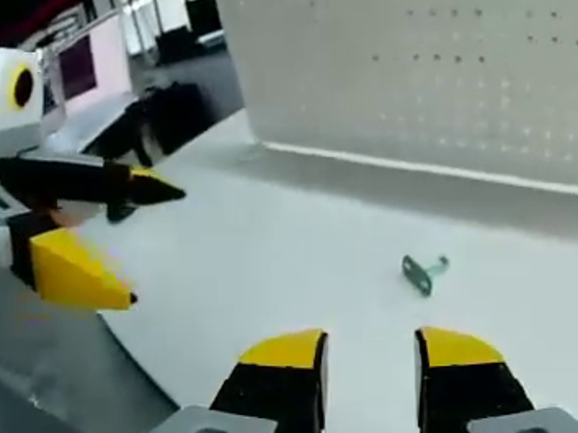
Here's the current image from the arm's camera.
Which is more close to camera, the point at (428, 352) or the point at (191, 51)?
point at (428, 352)
What's the distance to the point at (226, 134) from the camera position, in millimetres? Digits only.
724
From the point at (191, 51), how far is the point at (302, 394), in millimetres? Digits only.
3052
Quick one: the point at (302, 394) or the point at (420, 40), which is farther out from the camera?
point at (420, 40)
